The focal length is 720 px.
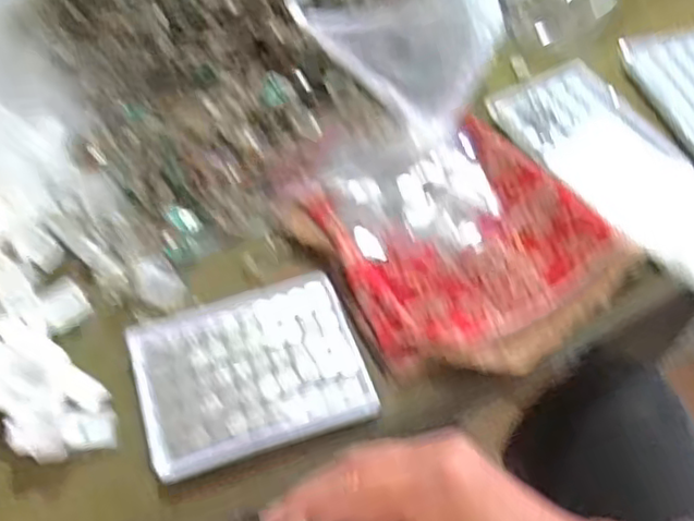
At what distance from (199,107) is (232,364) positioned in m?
0.185

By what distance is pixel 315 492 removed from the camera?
0.314 meters

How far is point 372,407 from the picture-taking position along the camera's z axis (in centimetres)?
41.8

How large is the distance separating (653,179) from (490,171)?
118 mm

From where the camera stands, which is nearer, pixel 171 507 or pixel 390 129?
pixel 171 507

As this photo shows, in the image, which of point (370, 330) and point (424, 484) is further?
point (370, 330)

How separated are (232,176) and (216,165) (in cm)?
1.3

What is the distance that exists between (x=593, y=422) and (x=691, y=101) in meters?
0.260

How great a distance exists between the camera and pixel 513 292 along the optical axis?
0.450 metres

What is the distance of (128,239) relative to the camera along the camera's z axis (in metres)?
0.479

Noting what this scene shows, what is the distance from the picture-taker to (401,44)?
1.600ft

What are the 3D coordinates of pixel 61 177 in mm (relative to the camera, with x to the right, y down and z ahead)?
(-186, -54, 468)

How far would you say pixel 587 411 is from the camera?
51.8cm

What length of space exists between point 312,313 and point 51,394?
158 mm

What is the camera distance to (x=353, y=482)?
0.312 metres

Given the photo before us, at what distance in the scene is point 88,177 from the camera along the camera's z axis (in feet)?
1.557

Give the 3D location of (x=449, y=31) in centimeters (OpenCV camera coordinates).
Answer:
(6.8, -15.3, 47.7)

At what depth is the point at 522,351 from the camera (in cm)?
43.5

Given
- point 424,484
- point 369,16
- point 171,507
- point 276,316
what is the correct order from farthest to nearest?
1. point 369,16
2. point 276,316
3. point 171,507
4. point 424,484

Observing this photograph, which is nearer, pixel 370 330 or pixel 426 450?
pixel 426 450

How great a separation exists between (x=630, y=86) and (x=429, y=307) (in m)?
0.278

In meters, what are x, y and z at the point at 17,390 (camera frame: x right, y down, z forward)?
(-0.188, 0.074, 0.409)

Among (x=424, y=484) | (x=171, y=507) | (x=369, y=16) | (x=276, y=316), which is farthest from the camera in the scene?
(x=369, y=16)
